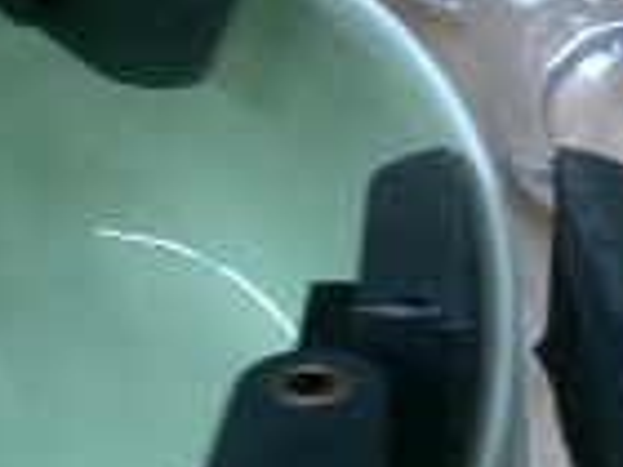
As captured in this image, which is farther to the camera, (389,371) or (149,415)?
(149,415)

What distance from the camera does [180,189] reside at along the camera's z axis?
0.563 feet

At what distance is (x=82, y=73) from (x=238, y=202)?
0.034 meters

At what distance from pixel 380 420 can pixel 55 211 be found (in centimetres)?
12.4

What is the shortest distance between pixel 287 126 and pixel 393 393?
0.081 meters

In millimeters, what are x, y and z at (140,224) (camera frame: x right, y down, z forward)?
(-30, -2, 177)

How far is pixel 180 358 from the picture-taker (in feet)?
0.587

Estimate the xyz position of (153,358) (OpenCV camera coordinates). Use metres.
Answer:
(-0.028, 0.022, 0.179)

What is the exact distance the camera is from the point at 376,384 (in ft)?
0.227

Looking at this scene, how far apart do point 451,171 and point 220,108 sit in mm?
74

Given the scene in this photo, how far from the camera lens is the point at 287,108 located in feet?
0.480

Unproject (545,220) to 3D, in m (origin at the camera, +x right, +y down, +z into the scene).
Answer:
(0.053, -0.003, 0.213)

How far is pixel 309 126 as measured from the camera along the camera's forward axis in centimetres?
14.4

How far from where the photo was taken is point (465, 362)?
7.4 cm

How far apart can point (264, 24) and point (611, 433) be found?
0.273 feet

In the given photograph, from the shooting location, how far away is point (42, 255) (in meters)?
0.180

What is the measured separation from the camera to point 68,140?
0.173m

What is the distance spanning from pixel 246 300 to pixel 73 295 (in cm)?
3.2

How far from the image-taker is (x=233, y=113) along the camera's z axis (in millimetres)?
159

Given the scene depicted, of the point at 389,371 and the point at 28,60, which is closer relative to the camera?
the point at 389,371
